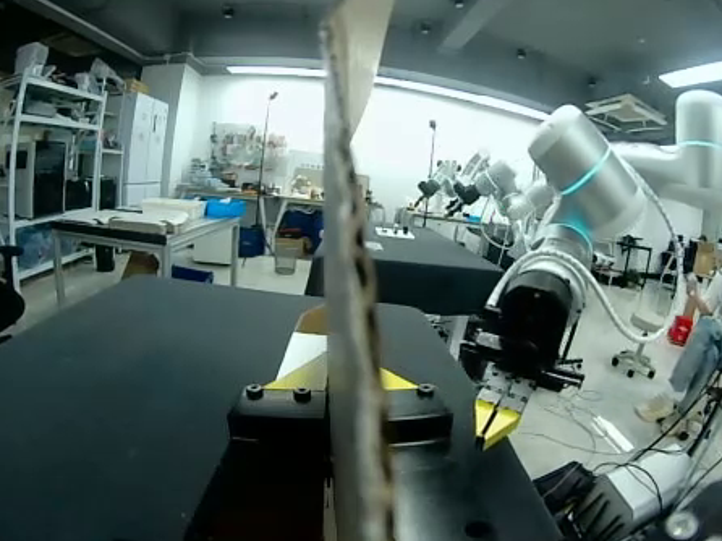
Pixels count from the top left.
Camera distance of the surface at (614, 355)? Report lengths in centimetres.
It's about 198.9 cm away.
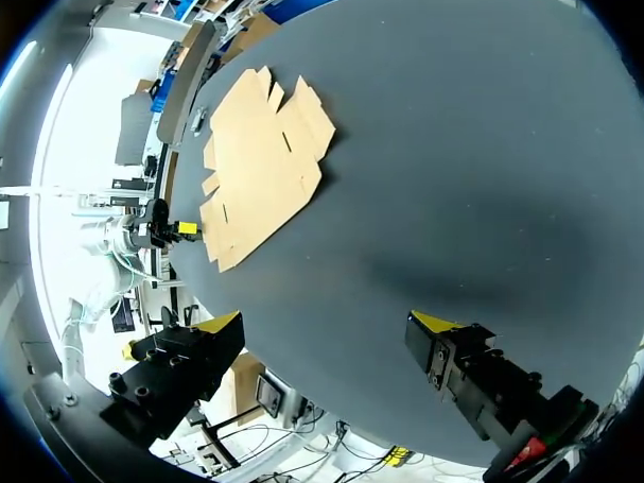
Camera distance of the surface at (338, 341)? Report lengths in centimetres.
It's about 24.3 cm away.
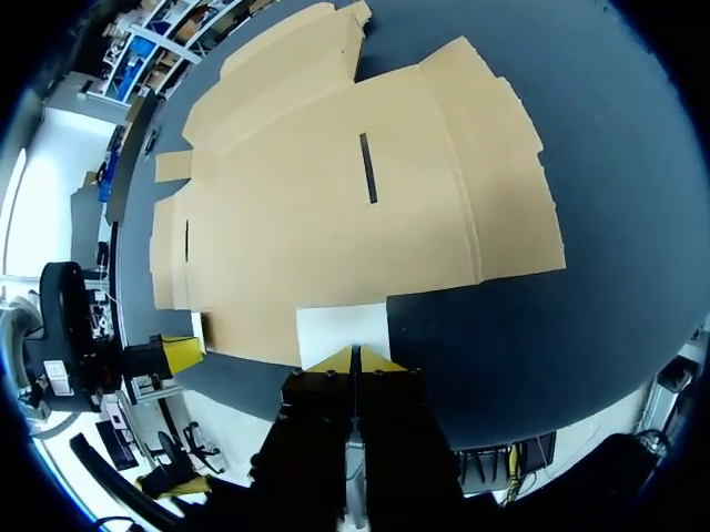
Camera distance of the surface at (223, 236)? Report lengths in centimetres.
It's about 16.1 cm away.
